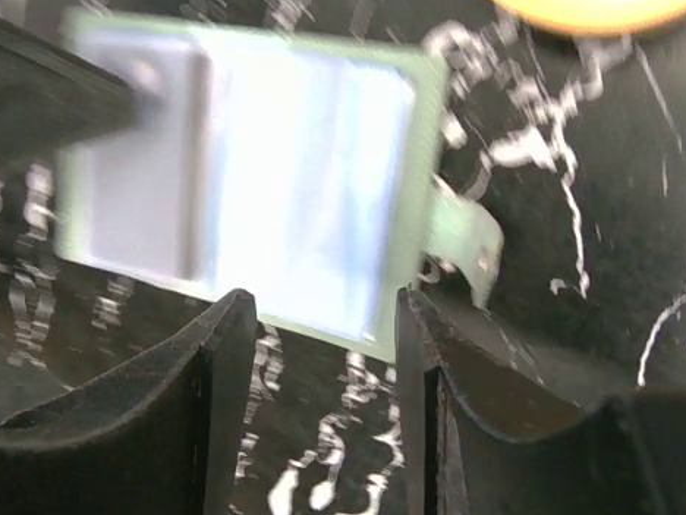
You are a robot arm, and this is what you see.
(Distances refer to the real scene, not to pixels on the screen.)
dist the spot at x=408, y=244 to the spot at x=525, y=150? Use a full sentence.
Taking depth into account, the spot at x=408, y=244 and the spot at x=525, y=150 are 4.8 cm apart.

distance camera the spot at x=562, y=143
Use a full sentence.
The spot at x=562, y=143 has a depth from the camera of 18.4 cm.

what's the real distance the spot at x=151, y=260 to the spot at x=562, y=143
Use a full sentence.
Taking depth into account, the spot at x=151, y=260 and the spot at x=562, y=143 are 15.9 cm apart.

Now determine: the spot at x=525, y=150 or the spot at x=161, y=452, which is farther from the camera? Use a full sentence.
Of the two, the spot at x=525, y=150 and the spot at x=161, y=452, the farther is the spot at x=525, y=150.

